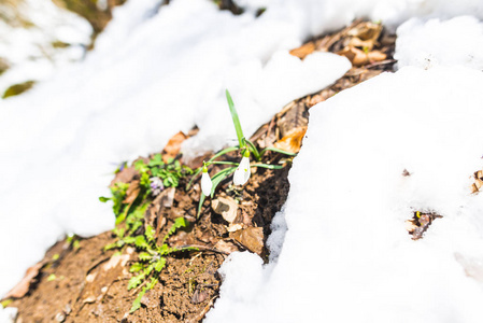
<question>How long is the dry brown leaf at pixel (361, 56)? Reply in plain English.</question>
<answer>The longest visible dimension of the dry brown leaf at pixel (361, 56) is 43mm.</answer>
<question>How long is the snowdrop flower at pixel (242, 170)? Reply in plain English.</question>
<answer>The longest visible dimension of the snowdrop flower at pixel (242, 170) is 24mm.</answer>
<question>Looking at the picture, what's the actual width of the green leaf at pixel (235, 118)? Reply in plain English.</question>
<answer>Measured across, the green leaf at pixel (235, 118) comes to 6mm.</answer>
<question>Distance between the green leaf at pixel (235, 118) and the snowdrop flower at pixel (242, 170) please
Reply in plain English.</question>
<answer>The snowdrop flower at pixel (242, 170) lies at a distance from the green leaf at pixel (235, 118) of about 51mm.</answer>
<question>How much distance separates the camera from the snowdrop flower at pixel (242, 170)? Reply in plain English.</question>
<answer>The camera depth at the snowdrop flower at pixel (242, 170) is 178mm.</answer>
